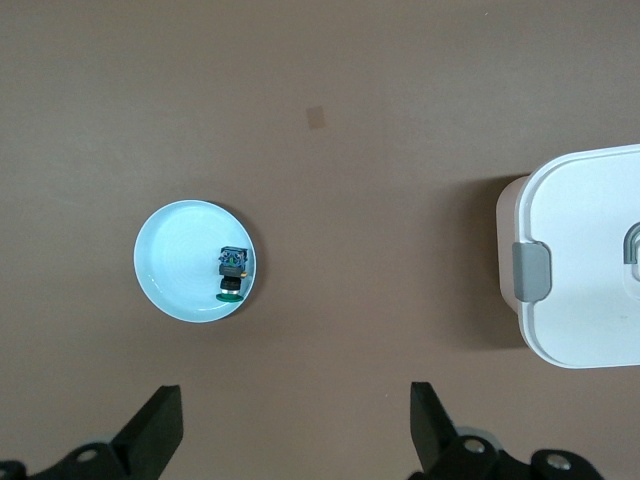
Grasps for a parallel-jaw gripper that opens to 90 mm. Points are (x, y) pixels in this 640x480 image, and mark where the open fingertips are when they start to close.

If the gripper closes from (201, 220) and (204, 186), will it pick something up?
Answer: Yes

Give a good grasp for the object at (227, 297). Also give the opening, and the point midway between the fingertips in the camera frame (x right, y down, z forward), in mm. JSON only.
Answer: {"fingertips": [[213, 264], [267, 262]], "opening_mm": 83, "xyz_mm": [-123, 28, 576]}

